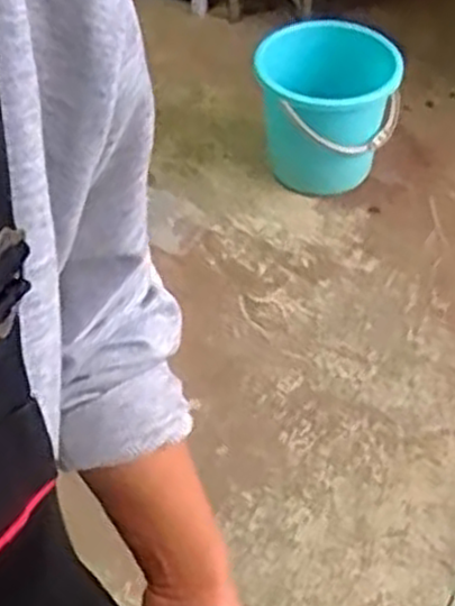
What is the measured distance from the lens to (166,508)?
471 millimetres

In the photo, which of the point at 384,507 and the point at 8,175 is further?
the point at 384,507

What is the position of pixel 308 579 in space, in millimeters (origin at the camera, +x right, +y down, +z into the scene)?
(135, 460, 1404)

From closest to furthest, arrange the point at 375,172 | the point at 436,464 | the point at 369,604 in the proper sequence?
the point at 369,604
the point at 436,464
the point at 375,172

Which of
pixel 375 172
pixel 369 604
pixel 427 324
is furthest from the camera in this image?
pixel 375 172

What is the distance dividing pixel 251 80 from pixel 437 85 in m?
0.492

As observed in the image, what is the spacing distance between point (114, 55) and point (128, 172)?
0.051 metres

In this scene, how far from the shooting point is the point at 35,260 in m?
0.269

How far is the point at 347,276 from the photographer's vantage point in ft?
5.963

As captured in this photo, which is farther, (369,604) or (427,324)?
(427,324)

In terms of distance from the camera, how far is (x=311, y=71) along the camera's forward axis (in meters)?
1.848

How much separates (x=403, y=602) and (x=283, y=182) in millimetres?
1004

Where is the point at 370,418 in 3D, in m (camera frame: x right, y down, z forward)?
(0.271, 0.218, 1.601)

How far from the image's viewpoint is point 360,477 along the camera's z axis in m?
1.521

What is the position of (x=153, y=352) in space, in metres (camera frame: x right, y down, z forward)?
(-0.039, 0.026, 0.446)

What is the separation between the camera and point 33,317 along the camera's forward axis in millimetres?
278

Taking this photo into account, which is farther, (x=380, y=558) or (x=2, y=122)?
(x=380, y=558)

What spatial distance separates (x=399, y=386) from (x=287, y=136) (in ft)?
1.960

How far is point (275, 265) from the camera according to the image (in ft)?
6.031

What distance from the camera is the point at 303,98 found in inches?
70.75

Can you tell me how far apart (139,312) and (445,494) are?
3.886ft

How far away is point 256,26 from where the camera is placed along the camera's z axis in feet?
7.692

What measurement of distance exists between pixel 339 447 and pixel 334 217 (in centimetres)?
58.1
